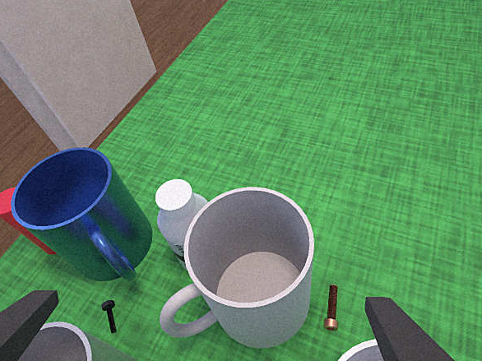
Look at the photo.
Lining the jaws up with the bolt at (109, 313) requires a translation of 5 inches left and 6 inches down.
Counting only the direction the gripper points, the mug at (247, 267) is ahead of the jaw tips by 8 inches.
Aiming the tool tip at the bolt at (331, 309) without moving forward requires 3 inches right and 6 inches down.
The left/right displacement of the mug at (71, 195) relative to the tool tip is 7 inches left.
